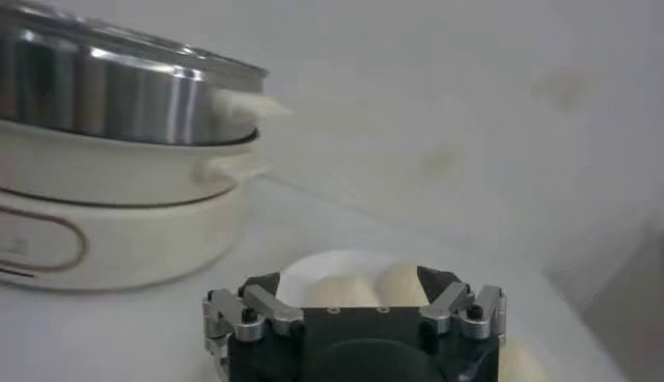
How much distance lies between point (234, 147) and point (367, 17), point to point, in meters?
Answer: 0.409 m
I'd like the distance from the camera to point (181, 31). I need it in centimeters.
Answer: 68.4 cm
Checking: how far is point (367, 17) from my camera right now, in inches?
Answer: 23.1 in
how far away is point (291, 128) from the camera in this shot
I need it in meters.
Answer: 0.657 m
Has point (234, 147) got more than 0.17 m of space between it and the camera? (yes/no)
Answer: yes
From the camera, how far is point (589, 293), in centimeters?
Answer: 59.1 cm
